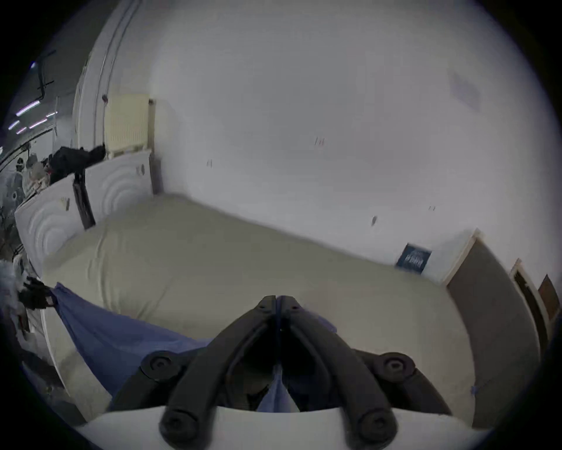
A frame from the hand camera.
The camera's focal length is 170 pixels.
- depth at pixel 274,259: 0.67 m
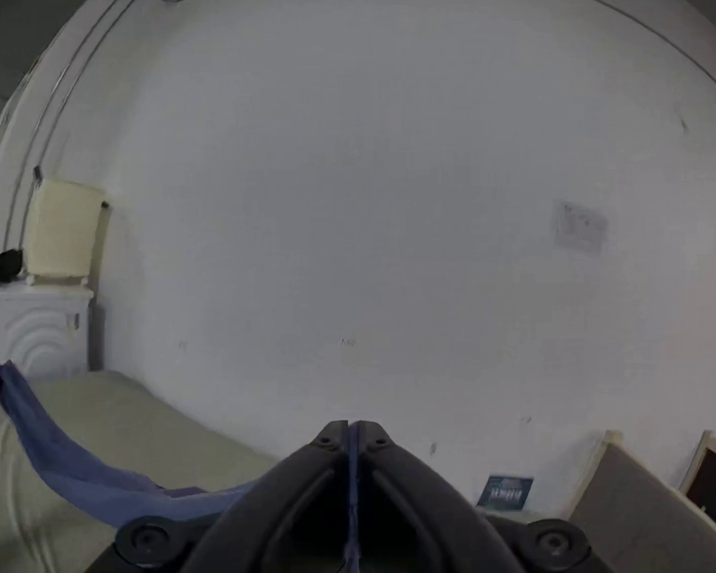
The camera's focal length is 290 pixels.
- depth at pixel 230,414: 0.91 m
